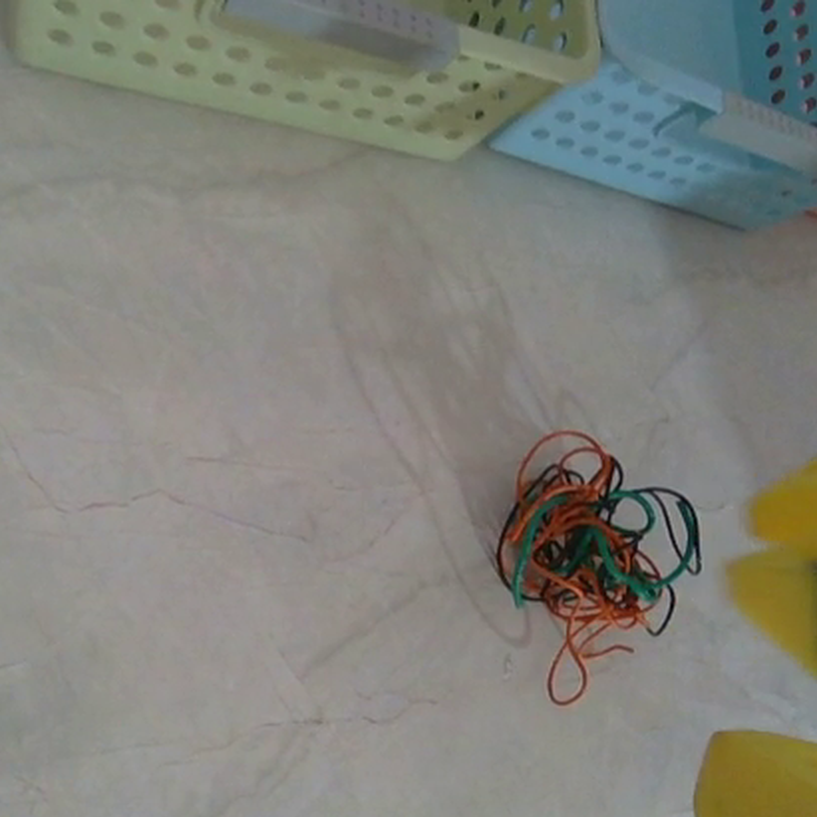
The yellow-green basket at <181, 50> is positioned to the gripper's left.
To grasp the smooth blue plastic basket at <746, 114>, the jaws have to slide right.
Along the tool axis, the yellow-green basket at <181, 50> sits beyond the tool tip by 9.4 inches.
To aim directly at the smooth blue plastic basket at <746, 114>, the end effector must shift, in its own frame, up.
